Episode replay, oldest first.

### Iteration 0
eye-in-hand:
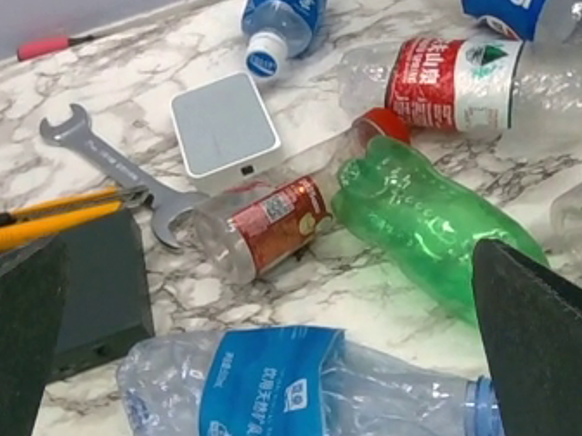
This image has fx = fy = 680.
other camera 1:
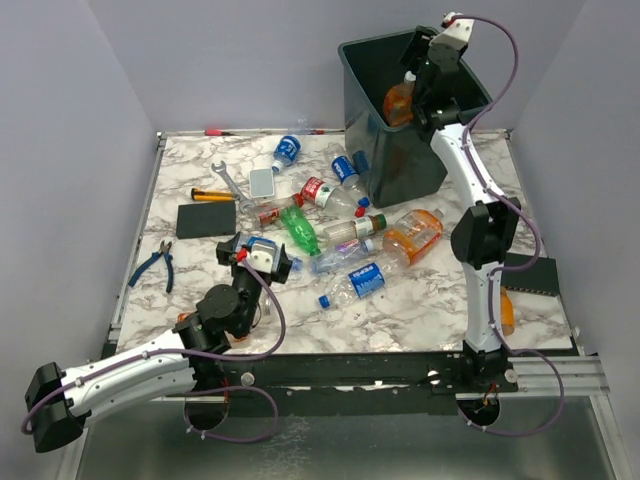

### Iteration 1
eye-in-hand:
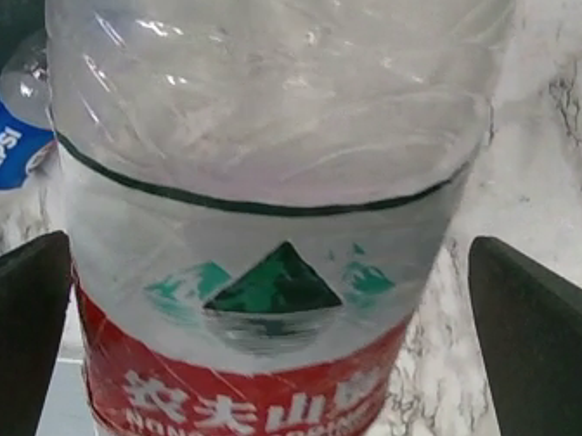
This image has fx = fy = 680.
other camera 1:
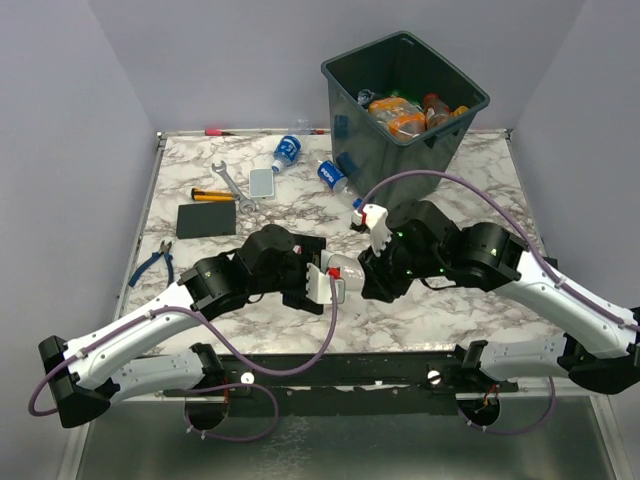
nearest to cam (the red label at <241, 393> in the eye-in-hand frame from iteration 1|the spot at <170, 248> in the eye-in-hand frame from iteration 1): The spot at <170, 248> in the eye-in-hand frame from iteration 1
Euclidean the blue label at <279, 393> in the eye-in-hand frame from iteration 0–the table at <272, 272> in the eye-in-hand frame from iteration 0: 111 millimeters
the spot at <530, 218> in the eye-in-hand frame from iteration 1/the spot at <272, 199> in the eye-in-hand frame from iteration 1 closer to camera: The spot at <272, 199> in the eye-in-hand frame from iteration 1
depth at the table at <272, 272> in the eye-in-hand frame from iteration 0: 433 millimeters
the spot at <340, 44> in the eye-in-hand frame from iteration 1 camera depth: 76 millimeters
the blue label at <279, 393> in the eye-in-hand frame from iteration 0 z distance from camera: 334 millimeters
